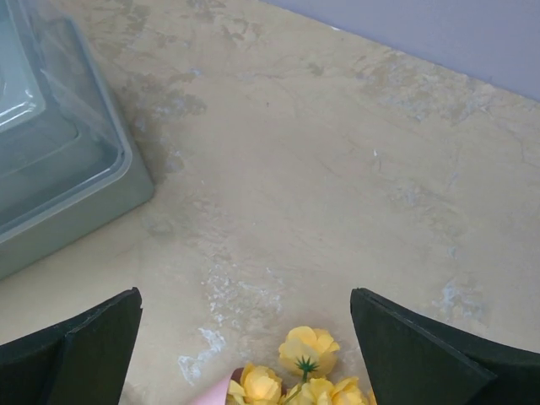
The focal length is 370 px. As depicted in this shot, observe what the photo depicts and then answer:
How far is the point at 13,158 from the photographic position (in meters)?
0.273

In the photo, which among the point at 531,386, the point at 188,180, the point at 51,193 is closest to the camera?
the point at 531,386

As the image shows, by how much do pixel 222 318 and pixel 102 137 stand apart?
22.2 centimetres

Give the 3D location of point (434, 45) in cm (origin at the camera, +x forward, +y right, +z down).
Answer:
(44.5, 19.6, -18.7)

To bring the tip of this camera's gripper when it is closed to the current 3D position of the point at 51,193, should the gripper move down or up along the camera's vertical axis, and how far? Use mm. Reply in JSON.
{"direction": "up", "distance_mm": 46}

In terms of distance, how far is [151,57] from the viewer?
504 mm

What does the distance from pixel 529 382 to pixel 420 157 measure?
1.341ft

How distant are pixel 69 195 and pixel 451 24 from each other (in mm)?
438

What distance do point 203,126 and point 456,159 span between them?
305 mm

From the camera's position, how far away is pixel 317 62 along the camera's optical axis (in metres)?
0.480

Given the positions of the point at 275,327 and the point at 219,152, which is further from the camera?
the point at 219,152

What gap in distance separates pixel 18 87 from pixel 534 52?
485mm

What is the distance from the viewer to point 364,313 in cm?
13.1

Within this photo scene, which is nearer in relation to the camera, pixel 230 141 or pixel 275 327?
pixel 275 327

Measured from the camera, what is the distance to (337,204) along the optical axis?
0.425 metres

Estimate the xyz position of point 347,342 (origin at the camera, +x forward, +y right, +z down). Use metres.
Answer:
(0.382, 0.080, 0.145)

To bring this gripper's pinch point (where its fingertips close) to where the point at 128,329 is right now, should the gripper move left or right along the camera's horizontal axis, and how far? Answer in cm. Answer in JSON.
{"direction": "left", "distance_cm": 4.0}

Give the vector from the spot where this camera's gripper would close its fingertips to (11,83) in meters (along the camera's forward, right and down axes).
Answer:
(0.107, -0.176, -0.124)

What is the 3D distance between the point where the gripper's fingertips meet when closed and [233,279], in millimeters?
269

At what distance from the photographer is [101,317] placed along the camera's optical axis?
0.103 m

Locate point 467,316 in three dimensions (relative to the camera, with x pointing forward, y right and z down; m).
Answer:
(0.381, 0.202, 0.117)

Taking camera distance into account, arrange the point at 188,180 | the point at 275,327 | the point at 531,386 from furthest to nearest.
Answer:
the point at 188,180 → the point at 275,327 → the point at 531,386

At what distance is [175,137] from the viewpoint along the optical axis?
1.523 feet

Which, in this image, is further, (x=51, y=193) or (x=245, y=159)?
(x=245, y=159)

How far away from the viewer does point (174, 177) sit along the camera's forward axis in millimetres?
449

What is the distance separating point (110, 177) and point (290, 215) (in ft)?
0.650

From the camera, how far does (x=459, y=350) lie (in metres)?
0.078
